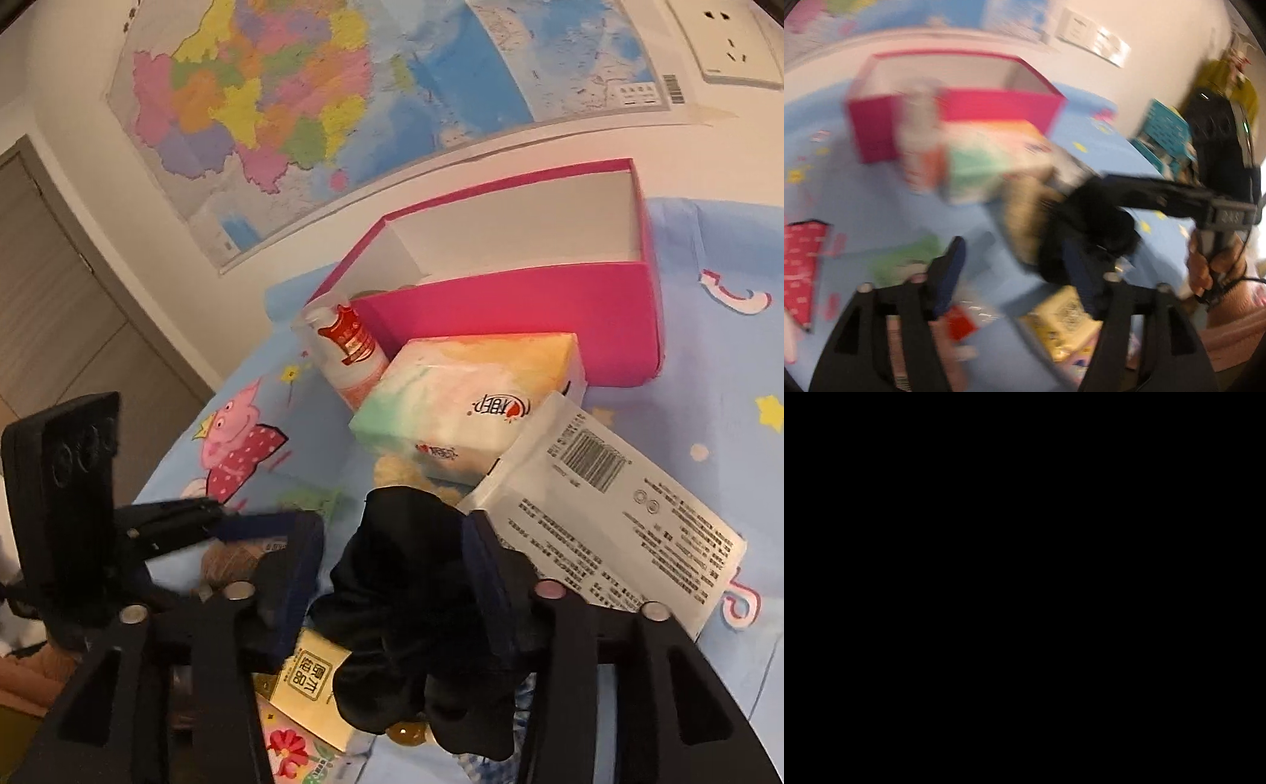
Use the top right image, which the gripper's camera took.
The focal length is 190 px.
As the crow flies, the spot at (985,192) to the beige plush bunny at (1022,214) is 5 centimeters.
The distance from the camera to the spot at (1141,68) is 48 centimeters.
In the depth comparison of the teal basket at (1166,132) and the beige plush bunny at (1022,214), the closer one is the beige plush bunny.
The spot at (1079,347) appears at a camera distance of 11 centimeters.
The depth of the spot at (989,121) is 22 centimeters.
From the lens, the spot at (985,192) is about 19 centimeters away.
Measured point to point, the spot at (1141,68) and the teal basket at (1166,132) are 31 centimeters apart.
